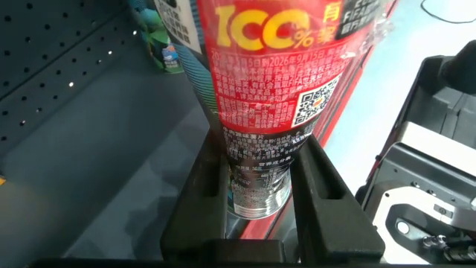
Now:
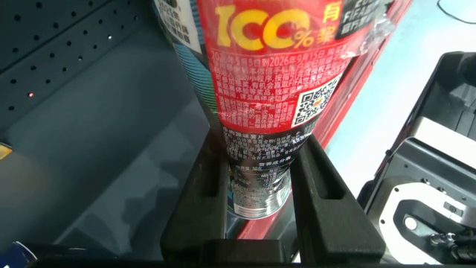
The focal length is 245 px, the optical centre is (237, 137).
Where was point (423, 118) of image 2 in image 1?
[409, 123]
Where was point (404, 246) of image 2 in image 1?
[397, 250]
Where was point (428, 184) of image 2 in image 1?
[417, 187]
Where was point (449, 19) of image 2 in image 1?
[434, 20]
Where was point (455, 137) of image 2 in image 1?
[440, 139]
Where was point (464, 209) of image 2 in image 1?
[453, 210]
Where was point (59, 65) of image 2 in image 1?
[50, 94]
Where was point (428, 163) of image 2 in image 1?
[416, 166]
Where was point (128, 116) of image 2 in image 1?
[119, 140]
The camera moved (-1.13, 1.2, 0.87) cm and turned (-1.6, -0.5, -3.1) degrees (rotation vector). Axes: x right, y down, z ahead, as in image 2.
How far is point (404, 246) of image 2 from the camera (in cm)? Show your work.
Match in image 1: (397, 250)
Lens distortion: small
Without the rotation = (397, 250) rotated by (1.6, 0.5, 3.1) degrees = (392, 251)
Shift in x = 392 - 404 = -12 px
Pixels from centre = 392 - 237 = 155 px
Depth = (focal length × move right - pixels from centre × move ahead) / shift = (245 × (-1.13) - 155 × 0.87) / (-12) = (-276.85 - 134.85) / (-12) = -411.7 / (-12) = 34.3 cm
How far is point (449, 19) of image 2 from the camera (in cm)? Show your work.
Match in image 1: (434, 20)
Lens distortion: small
Without the rotation = (434, 20) rotated by (1.6, 0.5, 3.1) degrees = (447, 22)
Shift in y = 22 - 19 = 3 px, too small to triangulate
Depth ≈ 168.6 cm
